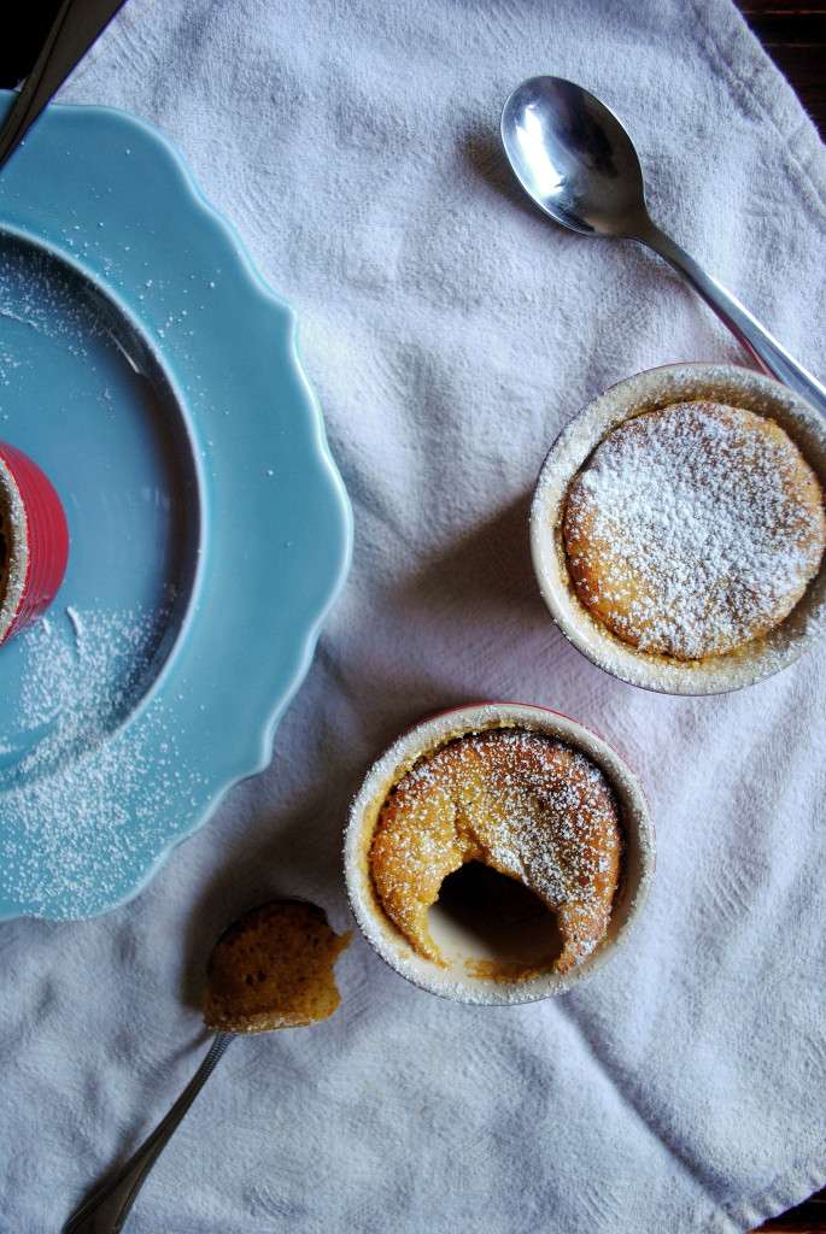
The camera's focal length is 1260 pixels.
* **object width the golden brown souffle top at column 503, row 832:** 70 mm
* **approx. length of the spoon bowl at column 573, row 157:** 56 mm
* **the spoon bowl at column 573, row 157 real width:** 35 mm
